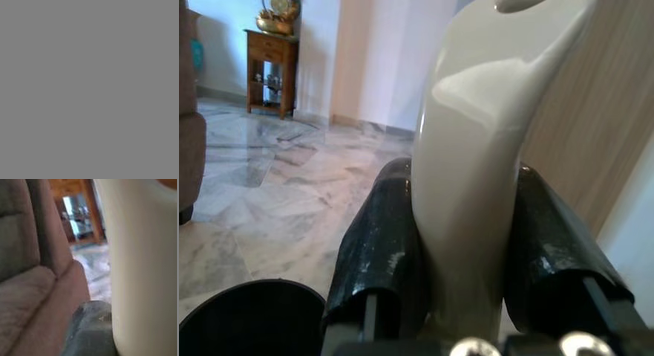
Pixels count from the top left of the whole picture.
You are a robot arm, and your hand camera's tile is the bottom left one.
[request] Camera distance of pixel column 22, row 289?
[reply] Approximately 97 centimetres
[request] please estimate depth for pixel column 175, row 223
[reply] Approximately 7 centimetres
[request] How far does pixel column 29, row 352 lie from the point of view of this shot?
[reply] Approximately 89 centimetres
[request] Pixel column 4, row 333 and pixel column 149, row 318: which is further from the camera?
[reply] Pixel column 4, row 333
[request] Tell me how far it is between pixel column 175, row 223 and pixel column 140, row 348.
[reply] Approximately 3 centimetres
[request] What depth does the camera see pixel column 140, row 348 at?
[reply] Approximately 6 centimetres
